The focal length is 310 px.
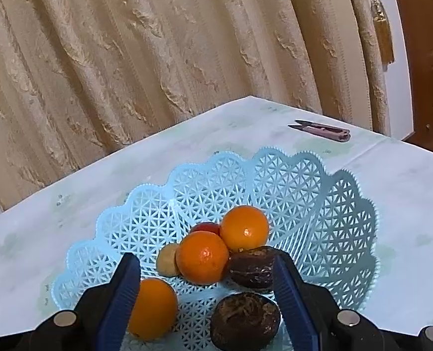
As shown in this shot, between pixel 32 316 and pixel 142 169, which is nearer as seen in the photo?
pixel 32 316

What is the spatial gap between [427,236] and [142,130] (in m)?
0.715

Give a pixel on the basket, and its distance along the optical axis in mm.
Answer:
[326,205], 204 mm

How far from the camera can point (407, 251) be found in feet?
0.594

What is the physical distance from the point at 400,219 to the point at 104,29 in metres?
0.724

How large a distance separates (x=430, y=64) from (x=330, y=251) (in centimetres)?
162.3

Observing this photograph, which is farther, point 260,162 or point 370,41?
point 370,41

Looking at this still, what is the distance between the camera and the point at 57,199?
0.453 meters

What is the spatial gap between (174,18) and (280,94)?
14.14 inches

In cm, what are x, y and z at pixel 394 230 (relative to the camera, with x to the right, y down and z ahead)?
(13.6, 4.1, 20.2)

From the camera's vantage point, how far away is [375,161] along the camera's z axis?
0.282 m

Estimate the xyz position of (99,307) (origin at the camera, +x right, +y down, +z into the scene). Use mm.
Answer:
(-36, 41, 83)

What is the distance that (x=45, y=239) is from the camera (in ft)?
1.192

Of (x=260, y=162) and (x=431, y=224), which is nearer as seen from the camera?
(x=431, y=224)

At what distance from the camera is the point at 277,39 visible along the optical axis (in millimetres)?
766

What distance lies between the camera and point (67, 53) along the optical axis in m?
0.543

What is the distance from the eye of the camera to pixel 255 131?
431 millimetres

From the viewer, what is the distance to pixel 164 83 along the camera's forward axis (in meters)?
0.662
